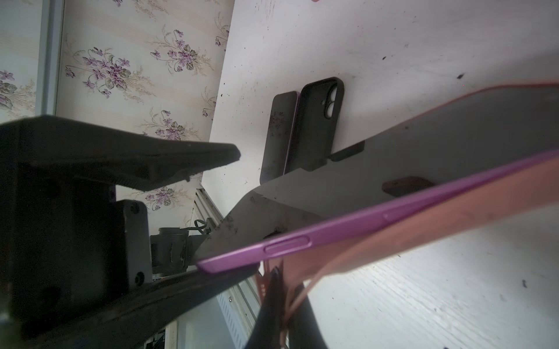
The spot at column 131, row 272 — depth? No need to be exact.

approx. 11 cm

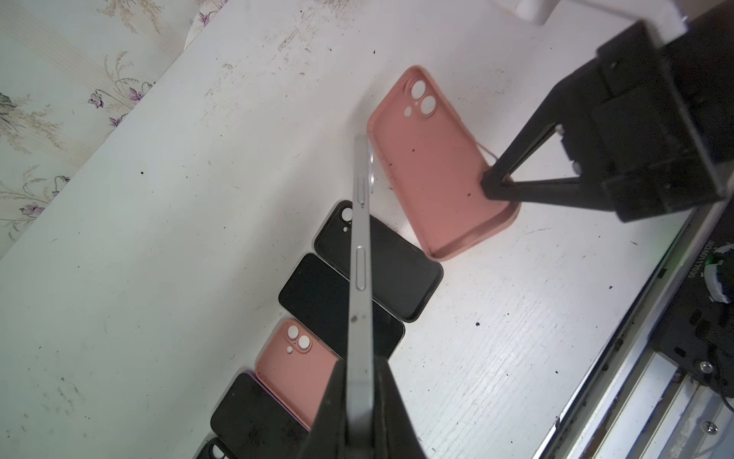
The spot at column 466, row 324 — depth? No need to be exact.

approx. 29 cm

